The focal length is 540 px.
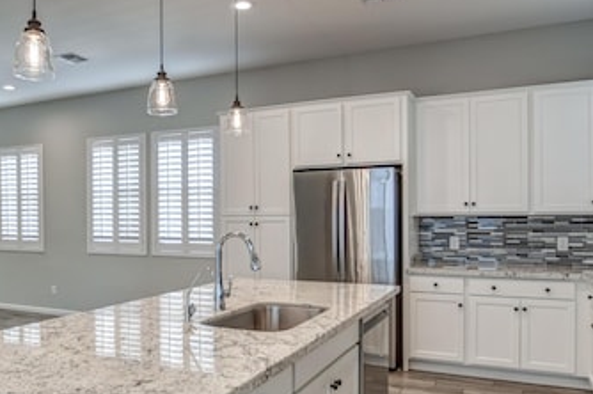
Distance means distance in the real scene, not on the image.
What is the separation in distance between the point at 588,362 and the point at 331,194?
2245 millimetres

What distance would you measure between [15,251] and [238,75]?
4.30 m

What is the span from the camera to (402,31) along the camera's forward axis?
4.79 metres

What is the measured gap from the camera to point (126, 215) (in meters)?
6.62

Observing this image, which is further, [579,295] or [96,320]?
[579,295]

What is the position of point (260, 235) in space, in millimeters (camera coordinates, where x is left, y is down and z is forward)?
(375, 372, 5207)

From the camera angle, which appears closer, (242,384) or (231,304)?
(242,384)

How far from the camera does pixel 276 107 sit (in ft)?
17.0

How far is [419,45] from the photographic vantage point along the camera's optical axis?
5216mm

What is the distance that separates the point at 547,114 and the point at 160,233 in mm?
4264

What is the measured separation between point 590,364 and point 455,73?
262 cm

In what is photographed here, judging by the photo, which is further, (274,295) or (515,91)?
(515,91)

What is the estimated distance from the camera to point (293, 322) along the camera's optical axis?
285 cm

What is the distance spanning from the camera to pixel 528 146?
456cm

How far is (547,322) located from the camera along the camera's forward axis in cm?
428

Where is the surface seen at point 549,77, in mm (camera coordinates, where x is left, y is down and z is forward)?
(-2105, -1012, 4805)

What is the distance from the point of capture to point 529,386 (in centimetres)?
442

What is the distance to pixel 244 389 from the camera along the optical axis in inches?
60.2

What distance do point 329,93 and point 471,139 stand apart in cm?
153

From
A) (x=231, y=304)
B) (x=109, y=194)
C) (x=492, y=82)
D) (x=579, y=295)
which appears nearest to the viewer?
(x=231, y=304)

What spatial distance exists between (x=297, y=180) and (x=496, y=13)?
82.9 inches

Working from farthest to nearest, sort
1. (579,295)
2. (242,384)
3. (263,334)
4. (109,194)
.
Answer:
1. (109,194)
2. (579,295)
3. (263,334)
4. (242,384)

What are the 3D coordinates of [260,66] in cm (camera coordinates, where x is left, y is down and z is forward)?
(42, -141, 581)
